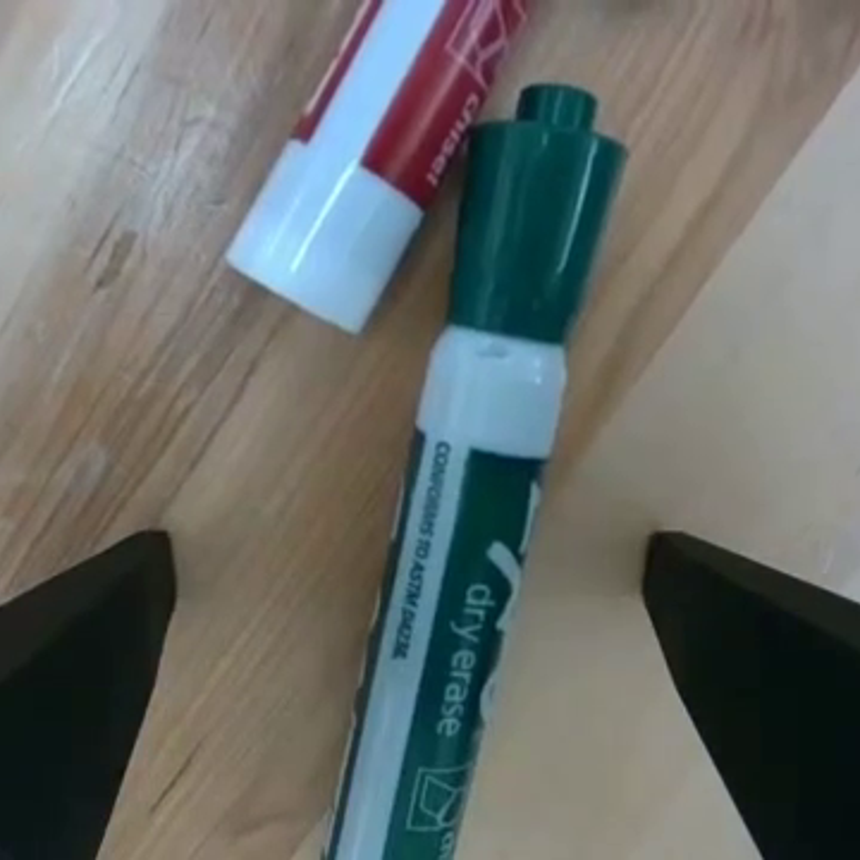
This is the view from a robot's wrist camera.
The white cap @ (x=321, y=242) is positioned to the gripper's left.
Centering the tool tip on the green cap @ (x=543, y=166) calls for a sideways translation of 1.1 cm to the right.
